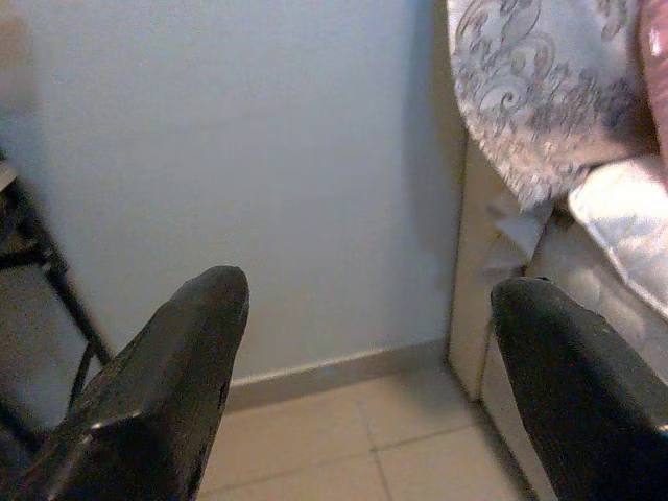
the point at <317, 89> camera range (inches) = 28
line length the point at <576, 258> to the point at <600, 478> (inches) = 24
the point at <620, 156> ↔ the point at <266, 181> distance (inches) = 23
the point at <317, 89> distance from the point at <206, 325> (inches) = 28
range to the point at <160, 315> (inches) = 3
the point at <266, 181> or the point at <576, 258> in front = point at <576, 258>
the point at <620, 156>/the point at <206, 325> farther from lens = point at <620, 156>
